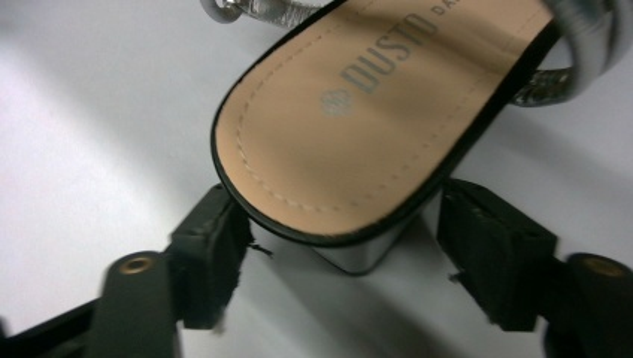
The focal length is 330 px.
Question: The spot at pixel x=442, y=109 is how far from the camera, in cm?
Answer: 9.2 cm

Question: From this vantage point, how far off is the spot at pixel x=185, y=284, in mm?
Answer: 68 mm

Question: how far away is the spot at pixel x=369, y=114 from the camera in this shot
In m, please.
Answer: 0.093 m

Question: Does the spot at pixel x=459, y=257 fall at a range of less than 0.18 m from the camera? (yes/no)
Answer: yes

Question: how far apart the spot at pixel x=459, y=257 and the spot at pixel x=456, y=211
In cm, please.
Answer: 1.2 cm

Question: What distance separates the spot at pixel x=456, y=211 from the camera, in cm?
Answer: 8.2 cm

